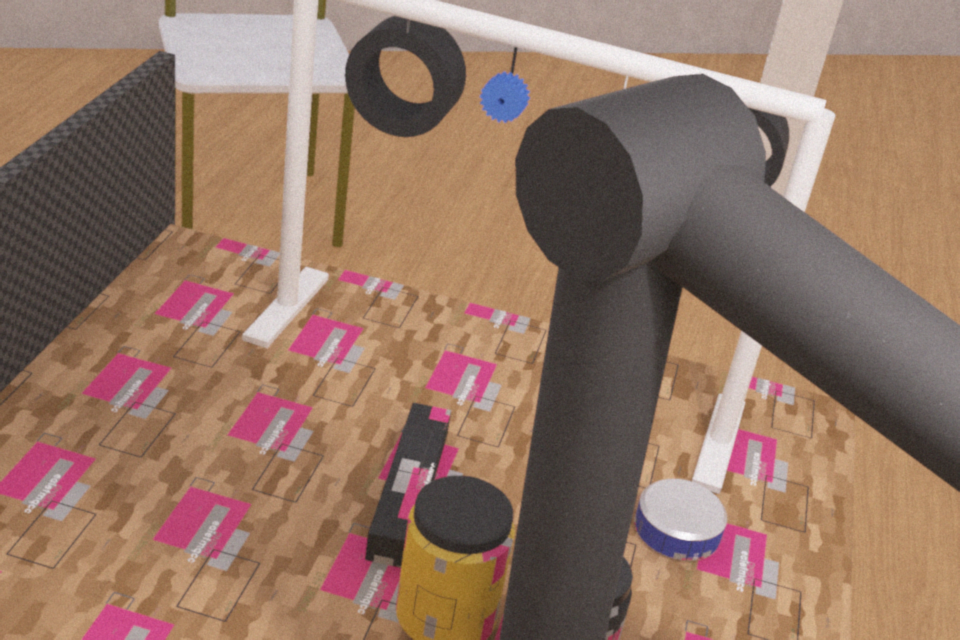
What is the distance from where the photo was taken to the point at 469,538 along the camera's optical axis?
3.299ft

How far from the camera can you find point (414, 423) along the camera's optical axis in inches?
49.80

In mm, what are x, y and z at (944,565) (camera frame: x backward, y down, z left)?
(-2566, 497, -940)

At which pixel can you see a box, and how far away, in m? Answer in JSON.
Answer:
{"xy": [407, 481], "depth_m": 1.192}

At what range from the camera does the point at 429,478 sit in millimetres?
1200

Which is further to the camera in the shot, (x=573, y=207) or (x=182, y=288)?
(x=182, y=288)

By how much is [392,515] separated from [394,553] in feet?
0.12

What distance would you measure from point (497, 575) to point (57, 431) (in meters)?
0.48

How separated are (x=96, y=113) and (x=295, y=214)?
0.23 m

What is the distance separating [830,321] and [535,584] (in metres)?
0.27

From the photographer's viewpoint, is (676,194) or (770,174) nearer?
(676,194)

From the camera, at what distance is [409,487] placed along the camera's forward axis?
1.19 m

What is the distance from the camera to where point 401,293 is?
152.0cm

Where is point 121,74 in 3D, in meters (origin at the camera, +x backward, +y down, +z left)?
(-3.921, -0.759, 1.108)

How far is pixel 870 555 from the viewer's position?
2560 mm

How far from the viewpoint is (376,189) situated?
353.8 centimetres

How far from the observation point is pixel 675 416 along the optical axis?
1.39 metres

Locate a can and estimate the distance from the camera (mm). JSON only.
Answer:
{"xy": [680, 519], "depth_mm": 1200}

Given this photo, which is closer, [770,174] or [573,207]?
[573,207]
